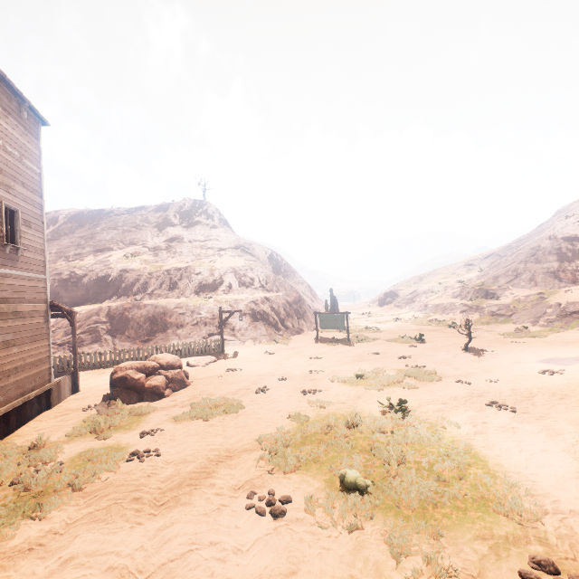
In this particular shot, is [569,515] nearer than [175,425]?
Yes

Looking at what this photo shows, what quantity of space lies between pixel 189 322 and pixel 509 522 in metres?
20.0

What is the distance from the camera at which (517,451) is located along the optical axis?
6.36 m

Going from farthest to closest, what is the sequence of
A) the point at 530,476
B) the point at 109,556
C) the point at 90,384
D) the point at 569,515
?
the point at 90,384
the point at 530,476
the point at 569,515
the point at 109,556

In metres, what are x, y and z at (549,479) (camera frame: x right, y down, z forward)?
(4.89, 3.56, 5.44)

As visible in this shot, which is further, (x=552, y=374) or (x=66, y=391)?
(x=66, y=391)

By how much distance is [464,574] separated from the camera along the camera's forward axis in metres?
3.76

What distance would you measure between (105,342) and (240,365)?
1057 cm

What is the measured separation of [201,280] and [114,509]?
895 inches

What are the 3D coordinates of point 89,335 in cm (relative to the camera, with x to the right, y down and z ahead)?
(-1377, 314, 1989)

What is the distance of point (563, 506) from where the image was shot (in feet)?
15.6

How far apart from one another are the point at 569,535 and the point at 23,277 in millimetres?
14649

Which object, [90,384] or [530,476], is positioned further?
[90,384]

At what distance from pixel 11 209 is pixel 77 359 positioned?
21.8 ft

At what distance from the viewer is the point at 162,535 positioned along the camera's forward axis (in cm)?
464

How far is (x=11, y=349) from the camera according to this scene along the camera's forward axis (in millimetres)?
8883

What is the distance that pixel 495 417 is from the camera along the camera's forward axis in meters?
7.94

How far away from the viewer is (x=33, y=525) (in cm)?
495

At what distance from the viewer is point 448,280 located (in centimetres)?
4622

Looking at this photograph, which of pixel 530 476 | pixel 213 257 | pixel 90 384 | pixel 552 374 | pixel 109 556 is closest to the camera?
pixel 109 556

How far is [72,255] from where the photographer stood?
34281 millimetres

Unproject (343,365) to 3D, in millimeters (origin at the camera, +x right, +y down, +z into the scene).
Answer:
(2668, 3790, 14352)

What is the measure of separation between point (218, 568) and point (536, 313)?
86.7ft
